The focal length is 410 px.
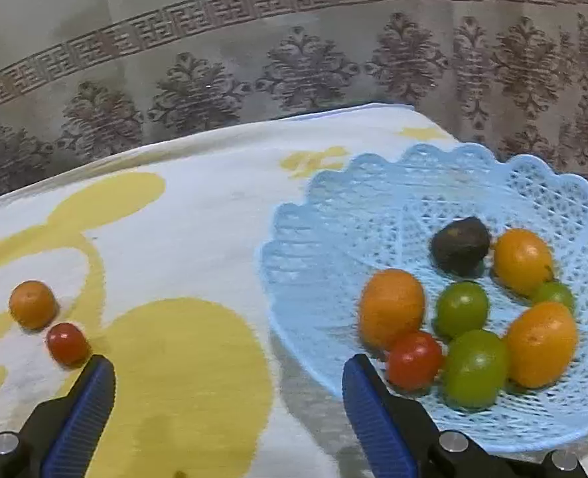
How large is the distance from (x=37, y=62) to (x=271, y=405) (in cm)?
54.9

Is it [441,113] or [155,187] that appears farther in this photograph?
[441,113]

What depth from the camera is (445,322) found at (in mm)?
195

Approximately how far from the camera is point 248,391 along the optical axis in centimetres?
20.4

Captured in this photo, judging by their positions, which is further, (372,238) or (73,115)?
(73,115)

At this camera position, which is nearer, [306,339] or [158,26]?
[306,339]

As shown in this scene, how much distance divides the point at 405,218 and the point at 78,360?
9.46 inches

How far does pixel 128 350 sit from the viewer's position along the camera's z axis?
0.242m

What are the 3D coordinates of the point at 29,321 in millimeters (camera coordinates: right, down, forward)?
(-201, 63, 261)

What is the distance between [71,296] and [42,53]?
387 mm

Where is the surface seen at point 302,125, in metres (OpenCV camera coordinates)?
(0.012, -0.127, 0.450)

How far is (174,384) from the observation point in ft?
0.707

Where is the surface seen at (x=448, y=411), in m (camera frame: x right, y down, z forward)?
(0.073, 0.076, 0.164)

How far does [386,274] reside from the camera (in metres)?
0.200

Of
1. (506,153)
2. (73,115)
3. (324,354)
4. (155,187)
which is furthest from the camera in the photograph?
(506,153)

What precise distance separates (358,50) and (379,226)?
14.80 inches

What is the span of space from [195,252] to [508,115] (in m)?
0.511

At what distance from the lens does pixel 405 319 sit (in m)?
0.185

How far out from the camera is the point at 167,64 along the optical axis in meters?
0.504

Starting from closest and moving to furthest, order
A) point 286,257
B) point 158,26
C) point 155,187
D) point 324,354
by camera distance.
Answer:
point 324,354
point 286,257
point 155,187
point 158,26

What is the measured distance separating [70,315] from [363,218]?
23.1 centimetres

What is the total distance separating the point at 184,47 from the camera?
0.496m

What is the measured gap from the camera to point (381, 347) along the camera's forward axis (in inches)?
7.59
